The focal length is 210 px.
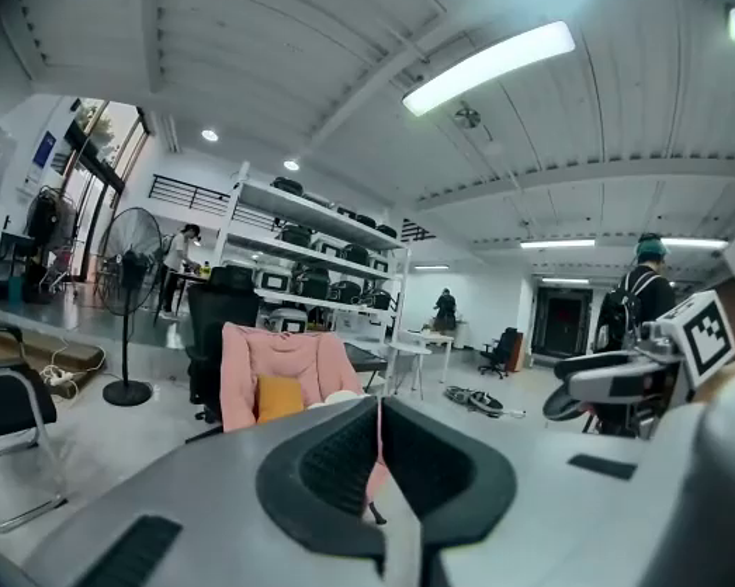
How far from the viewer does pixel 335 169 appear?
2527 millimetres

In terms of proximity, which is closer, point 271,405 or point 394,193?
point 271,405

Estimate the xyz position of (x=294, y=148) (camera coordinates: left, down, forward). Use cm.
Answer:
(87.7, -171.4, 217.1)

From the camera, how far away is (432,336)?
3.071 meters

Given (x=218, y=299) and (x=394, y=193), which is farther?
(x=394, y=193)

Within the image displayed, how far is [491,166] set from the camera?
213.9 centimetres

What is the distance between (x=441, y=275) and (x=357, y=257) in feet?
15.101

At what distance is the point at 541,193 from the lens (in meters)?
2.245

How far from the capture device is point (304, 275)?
2054 millimetres

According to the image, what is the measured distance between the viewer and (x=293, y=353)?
1.055m

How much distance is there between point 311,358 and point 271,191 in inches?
55.96

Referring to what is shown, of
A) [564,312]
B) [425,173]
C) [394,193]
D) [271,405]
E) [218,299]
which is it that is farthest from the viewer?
[564,312]

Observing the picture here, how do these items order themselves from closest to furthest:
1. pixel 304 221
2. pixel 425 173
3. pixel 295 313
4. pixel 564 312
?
1. pixel 295 313
2. pixel 304 221
3. pixel 425 173
4. pixel 564 312

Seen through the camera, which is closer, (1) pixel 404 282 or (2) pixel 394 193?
(1) pixel 404 282

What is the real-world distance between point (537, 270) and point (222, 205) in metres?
10.067

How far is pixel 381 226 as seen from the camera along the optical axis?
2.668 metres

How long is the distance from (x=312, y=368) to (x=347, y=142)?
2.565 m

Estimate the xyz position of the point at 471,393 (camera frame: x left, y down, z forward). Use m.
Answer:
(-1.336, 1.311, 2.431)

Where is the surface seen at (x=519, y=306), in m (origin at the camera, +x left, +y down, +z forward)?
(-3.709, 0.332, 4.516)

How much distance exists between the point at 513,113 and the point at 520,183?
3.161 feet

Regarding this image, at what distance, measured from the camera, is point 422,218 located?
11.766ft

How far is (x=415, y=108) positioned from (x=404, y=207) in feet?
6.505

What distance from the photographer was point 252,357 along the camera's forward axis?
36.45 inches
